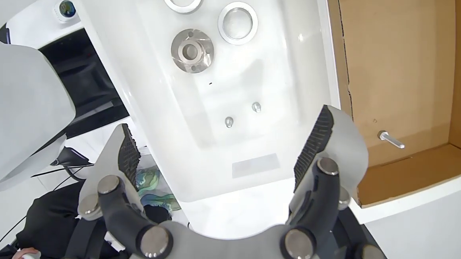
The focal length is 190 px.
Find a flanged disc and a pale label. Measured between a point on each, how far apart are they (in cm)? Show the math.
Flanged disc: pixel (192, 51), depth ≈ 23.9 cm
Pale label: pixel (255, 165), depth ≈ 24.2 cm
Gap in the image plane ≈ 16.4 cm
Depth gap = 24.2 - 23.9 = 0.3 cm
Total distance = √(gap in the image plane² + depth gap²) = √(16.4² + 0.3²) = 16.4 cm
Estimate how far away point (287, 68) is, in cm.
26.0
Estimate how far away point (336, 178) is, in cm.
7.7
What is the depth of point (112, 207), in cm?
7.1
